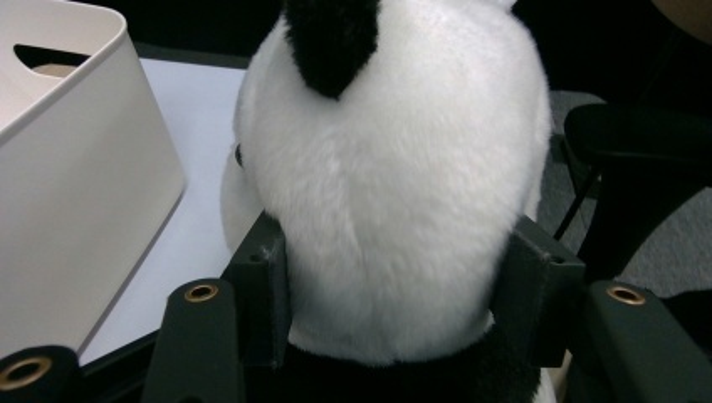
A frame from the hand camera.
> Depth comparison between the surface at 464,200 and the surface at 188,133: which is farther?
The surface at 188,133
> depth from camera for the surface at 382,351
Approximately 8.7 centimeters
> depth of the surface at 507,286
Approximately 8.2 centimeters
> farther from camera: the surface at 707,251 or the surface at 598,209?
The surface at 707,251
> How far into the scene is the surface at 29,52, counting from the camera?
Approximately 29.1 centimeters
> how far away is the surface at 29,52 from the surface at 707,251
Approximately 158.6 centimeters
